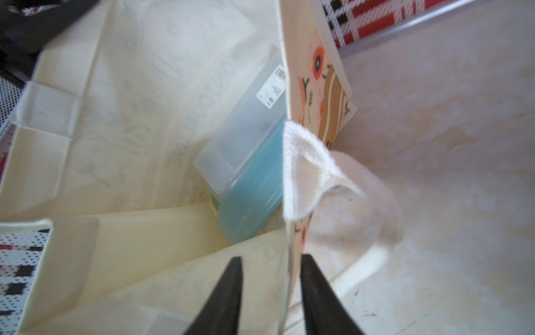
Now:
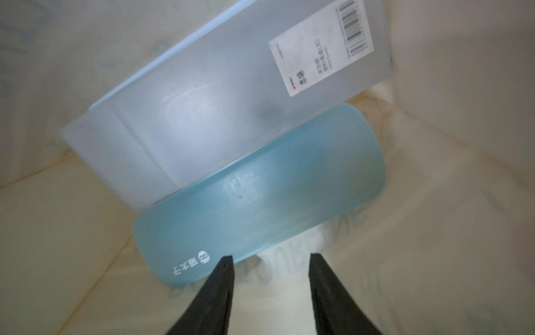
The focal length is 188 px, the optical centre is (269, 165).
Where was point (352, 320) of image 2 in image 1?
on the gripper
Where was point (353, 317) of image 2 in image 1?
on the gripper
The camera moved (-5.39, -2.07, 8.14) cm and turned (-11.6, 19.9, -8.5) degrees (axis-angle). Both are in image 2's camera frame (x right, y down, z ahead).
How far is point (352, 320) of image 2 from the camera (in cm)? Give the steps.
In image 1: it moves with the camera, so can't triangulate
Estimated depth ≈ 6.1 cm
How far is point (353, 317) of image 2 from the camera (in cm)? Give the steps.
In image 1: it moves with the camera, so can't triangulate
Estimated depth ≈ 6.3 cm
